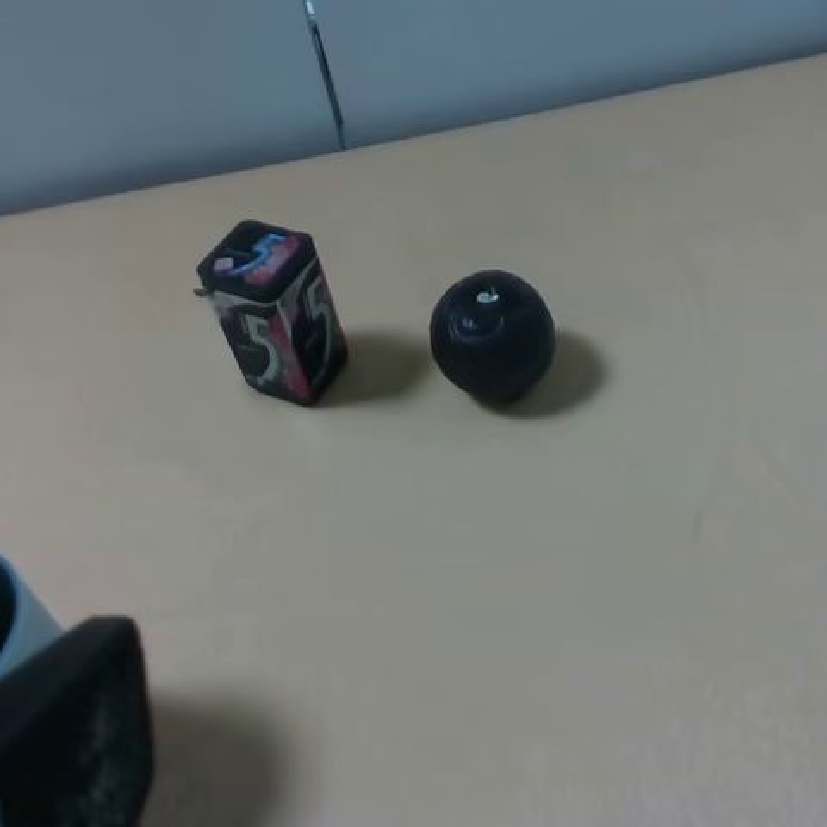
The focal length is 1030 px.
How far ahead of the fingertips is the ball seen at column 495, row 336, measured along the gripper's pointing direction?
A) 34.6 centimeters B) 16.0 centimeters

A) 34.6 centimeters

